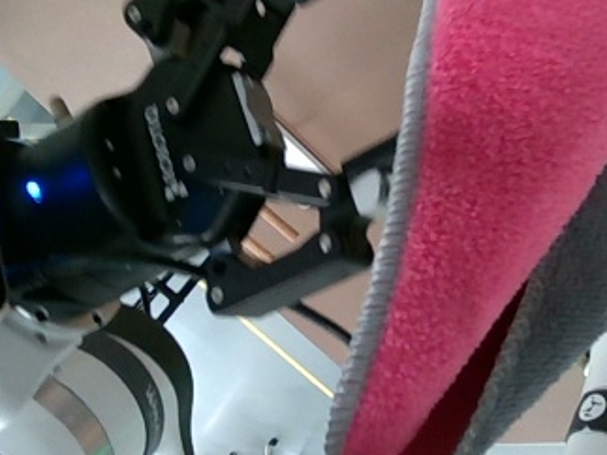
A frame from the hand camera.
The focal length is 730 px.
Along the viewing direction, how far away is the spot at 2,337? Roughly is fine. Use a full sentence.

From where the picture was taken, the spot at 2,337 is about 31 cm away.

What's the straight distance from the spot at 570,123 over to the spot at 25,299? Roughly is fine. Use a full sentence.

The distance of the spot at 570,123 from the spot at 25,299 is about 24 cm.

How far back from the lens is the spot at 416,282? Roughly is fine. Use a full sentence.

Seen from the camera, the spot at 416,282 lies at a depth of 17 cm.

